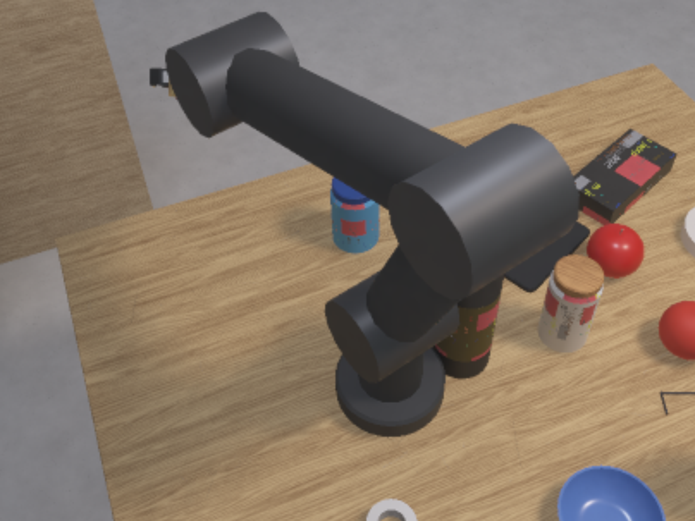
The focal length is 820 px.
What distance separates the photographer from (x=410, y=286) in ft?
2.469

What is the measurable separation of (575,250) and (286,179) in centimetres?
45.1

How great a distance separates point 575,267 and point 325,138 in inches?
16.35

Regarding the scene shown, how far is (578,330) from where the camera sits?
1.035 meters

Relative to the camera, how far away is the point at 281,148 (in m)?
2.320

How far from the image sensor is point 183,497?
0.969 meters

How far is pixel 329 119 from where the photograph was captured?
73.3 cm

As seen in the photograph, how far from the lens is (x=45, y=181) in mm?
1934

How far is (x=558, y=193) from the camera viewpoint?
63.0 cm

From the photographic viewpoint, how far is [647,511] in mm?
927

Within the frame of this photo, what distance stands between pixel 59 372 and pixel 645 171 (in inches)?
52.11

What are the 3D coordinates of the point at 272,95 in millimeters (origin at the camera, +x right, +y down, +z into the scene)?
(-72, -159, 785)

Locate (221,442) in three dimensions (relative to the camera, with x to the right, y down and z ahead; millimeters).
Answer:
(-152, 219, 1011)

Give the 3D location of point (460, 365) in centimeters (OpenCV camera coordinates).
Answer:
(14.0, 12.9, 103.4)

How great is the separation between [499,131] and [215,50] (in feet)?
1.098

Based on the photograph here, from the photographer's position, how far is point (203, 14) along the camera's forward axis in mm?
2755

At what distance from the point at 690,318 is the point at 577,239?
213 mm

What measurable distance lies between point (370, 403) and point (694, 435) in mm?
387
